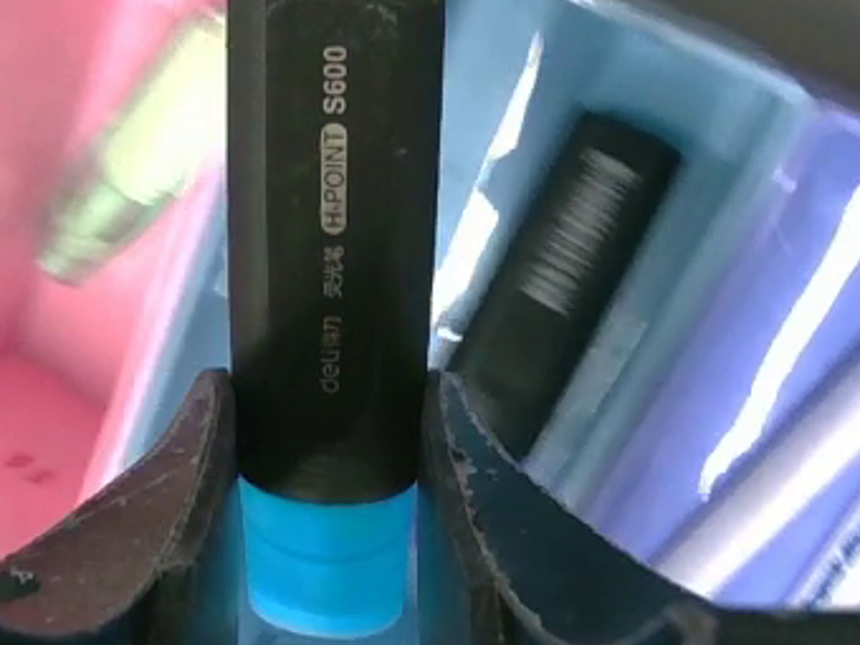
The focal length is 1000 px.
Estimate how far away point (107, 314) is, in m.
0.262
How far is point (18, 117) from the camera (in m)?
0.226
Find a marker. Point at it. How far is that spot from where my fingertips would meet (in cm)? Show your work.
Where the fingertips would meet: at (341, 393), depth: about 14.9 cm
Marker: at (335, 46), depth: about 10.8 cm
Ahead = object depth - fingertip depth = 10.8 - 14.9 = -4.1 cm
Right of the fingertips: about 0.0 cm
Down from the fingertips: about -4.3 cm
Straight-line distance = sqrt(ahead^2 + right^2 + down^2) = sqrt((-4.1)^2 + 0.0^2 + (-4.3)^2) = 5.9 cm
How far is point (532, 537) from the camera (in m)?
0.086
